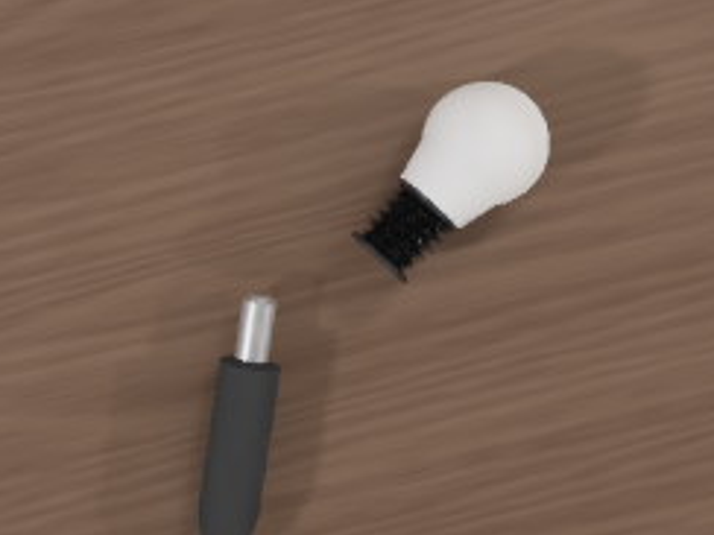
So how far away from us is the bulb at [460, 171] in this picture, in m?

About 0.194 m.

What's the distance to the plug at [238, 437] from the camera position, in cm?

About 20.3 cm.

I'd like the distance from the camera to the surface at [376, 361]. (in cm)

About 21.4 cm.

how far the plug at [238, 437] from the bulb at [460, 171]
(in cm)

About 5.4 cm.

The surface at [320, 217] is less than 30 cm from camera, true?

Yes.

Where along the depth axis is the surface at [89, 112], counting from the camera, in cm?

About 20.1 cm.

